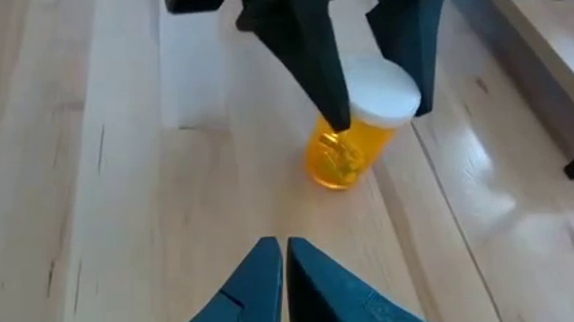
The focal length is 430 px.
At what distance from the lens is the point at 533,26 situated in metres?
0.350

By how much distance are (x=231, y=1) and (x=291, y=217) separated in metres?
0.205

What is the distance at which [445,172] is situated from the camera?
292mm

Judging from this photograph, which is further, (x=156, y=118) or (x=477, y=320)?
(x=156, y=118)

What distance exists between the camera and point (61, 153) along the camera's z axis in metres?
0.229

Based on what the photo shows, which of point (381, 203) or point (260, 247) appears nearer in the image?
point (260, 247)

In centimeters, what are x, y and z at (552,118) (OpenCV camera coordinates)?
(20.9, -3.3, 36.1)

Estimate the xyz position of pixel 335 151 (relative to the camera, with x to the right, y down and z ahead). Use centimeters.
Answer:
(2.5, -0.5, 23.5)

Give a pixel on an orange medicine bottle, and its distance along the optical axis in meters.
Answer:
[339, 158], 0.237 meters

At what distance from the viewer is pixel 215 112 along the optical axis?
27.7 centimetres

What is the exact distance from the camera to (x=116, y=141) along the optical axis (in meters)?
0.243

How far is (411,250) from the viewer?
9.70 inches

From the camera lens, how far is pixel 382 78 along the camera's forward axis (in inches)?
8.58

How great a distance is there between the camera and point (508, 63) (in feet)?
1.302

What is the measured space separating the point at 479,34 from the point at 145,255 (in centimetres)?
36.2

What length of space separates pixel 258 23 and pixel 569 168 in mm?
246

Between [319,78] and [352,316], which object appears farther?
[319,78]

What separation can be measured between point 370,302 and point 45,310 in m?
0.165
